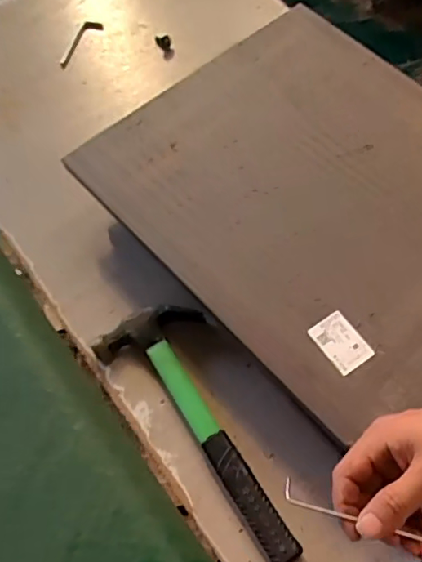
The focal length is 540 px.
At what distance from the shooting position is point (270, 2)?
0.92m

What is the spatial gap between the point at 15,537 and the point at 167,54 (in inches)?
27.86

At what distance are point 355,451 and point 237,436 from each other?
8.69 inches

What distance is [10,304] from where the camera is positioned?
26.14 inches

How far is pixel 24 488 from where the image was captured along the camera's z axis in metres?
0.56

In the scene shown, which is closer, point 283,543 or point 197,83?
point 283,543

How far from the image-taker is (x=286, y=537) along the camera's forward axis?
0.51 metres

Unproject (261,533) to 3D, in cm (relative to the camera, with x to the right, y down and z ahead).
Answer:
(4.9, 24.8, 50.9)

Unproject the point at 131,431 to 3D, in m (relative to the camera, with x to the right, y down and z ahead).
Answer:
(-0.086, 0.167, 0.599)

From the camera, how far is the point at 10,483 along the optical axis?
55.9 centimetres

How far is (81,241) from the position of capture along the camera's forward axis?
758mm

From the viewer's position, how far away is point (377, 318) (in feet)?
1.76

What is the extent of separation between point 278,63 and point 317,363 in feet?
1.30

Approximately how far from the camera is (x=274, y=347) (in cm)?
53.3

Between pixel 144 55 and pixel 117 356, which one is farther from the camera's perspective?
pixel 144 55

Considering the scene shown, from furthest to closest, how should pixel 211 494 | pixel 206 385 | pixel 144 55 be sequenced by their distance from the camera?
pixel 144 55, pixel 206 385, pixel 211 494

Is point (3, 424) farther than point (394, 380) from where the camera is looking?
Yes

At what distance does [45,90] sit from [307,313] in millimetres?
569

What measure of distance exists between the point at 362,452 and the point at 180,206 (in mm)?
353

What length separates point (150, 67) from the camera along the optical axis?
88.9 cm

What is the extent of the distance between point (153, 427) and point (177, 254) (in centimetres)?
19.1

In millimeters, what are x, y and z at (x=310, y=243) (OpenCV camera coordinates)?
(109, -40, 589)

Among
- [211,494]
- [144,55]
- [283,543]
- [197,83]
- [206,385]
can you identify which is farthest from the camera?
[144,55]
